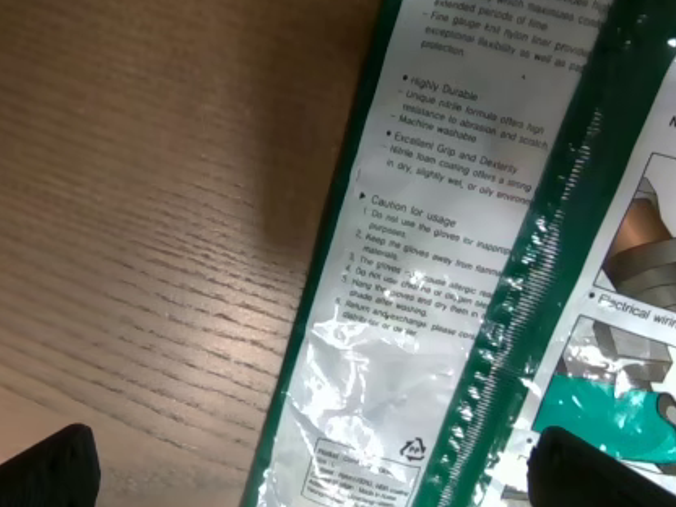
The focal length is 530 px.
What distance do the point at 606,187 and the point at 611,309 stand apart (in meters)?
0.04

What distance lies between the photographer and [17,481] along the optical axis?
7.2cm

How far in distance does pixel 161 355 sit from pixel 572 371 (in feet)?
0.43

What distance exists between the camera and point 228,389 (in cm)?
17.7

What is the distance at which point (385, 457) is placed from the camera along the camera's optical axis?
0.17m

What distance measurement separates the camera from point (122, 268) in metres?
0.17

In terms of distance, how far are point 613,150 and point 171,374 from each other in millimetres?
153

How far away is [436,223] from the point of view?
157 mm

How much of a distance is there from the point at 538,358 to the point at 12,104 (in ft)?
0.59

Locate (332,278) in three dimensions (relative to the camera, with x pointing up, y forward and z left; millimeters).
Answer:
(-8, 168, 2)

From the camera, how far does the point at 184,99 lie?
0.520 feet

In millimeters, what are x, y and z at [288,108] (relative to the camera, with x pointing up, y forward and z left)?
(43, 158, 15)

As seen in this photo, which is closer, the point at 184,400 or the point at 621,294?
the point at 621,294

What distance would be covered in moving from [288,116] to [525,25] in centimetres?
7.2

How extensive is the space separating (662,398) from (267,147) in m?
0.14

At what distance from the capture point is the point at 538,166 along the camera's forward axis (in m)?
0.16

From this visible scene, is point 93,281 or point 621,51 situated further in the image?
point 93,281

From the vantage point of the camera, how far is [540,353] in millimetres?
160

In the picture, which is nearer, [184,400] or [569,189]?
[569,189]

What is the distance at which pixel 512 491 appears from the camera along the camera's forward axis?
16.8 centimetres

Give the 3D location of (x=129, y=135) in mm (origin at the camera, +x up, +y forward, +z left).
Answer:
(36, 161, 65)
